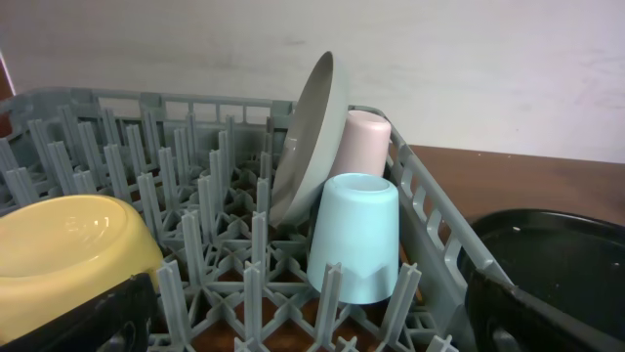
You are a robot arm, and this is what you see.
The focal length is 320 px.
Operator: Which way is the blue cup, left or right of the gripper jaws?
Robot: Pretty sure it's right.
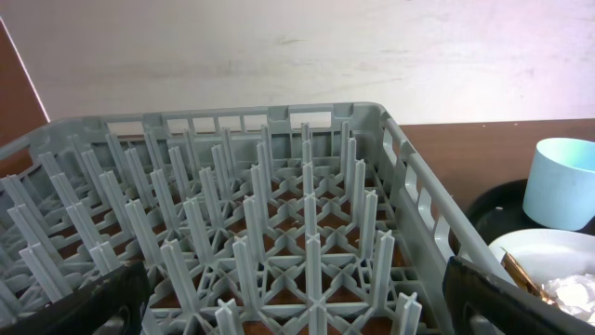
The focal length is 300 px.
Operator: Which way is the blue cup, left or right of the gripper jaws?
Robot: Pretty sure it's right.
